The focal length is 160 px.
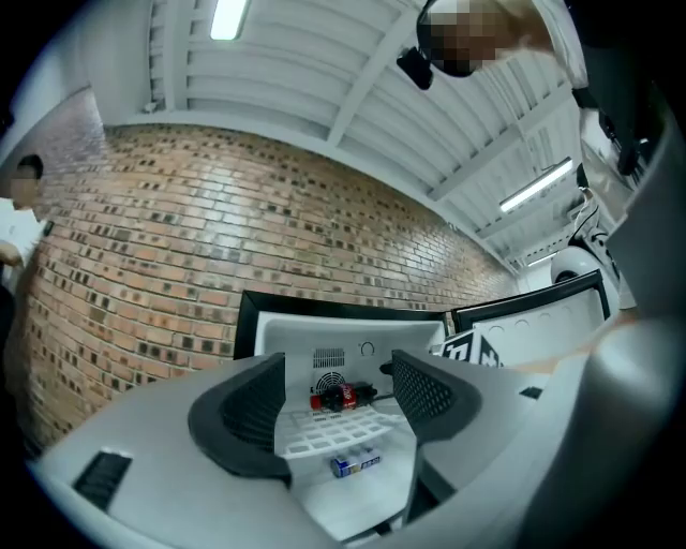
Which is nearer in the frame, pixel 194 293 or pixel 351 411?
pixel 351 411

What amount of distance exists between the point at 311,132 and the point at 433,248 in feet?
5.235

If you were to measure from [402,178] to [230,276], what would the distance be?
6.442 ft

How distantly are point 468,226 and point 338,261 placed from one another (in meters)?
2.742

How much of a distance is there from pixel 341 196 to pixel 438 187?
66.69 inches

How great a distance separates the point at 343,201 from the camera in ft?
3.416

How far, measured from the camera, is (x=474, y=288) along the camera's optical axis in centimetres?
159.8

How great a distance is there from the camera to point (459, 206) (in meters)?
2.055

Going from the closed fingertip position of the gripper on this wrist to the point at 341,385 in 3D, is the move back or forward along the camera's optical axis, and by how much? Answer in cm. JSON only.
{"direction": "forward", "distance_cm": 21.4}

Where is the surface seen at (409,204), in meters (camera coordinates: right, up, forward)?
(0.708, 0.679, 1.495)

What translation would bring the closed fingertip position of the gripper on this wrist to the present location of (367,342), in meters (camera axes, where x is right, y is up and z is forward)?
(0.073, -0.160, 0.345)

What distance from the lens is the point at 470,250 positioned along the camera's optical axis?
1965 mm

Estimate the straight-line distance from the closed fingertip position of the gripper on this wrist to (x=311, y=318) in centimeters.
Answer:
9.8

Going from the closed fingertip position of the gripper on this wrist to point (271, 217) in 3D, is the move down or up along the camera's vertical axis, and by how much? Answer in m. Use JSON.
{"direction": "up", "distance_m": 0.326}

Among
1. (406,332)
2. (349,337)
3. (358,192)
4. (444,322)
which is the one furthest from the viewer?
(358,192)

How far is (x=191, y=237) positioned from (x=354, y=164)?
1354 millimetres

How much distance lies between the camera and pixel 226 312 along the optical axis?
0.534 metres

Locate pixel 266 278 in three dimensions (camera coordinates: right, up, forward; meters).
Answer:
(-0.312, -0.030, 0.650)

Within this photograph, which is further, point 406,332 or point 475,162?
point 475,162

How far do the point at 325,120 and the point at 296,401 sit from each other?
2.009 meters

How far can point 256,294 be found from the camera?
175 mm

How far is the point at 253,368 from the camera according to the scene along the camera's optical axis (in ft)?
0.212

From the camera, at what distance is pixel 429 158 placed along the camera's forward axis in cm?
150.9

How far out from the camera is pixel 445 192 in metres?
1.786

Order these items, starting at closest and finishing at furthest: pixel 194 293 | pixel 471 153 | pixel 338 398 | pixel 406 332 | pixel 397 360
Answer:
pixel 397 360, pixel 338 398, pixel 406 332, pixel 194 293, pixel 471 153

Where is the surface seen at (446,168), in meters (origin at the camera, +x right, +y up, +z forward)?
(1.321, 1.272, 1.597)

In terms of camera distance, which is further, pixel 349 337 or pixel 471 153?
pixel 471 153
